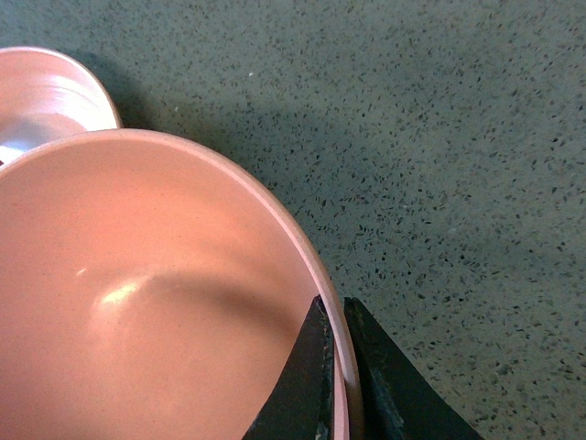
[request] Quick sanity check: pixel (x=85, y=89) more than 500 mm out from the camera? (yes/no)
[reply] no
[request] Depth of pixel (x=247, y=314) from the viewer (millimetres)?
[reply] 128 mm or so.
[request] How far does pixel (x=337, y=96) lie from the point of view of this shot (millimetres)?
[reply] Maybe 198 mm.
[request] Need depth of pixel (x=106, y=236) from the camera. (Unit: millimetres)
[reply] Maybe 131 mm.
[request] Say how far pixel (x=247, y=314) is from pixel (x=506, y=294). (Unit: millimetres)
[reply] The distance is about 111 mm.
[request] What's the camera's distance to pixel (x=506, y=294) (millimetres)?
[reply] The depth is 155 mm.
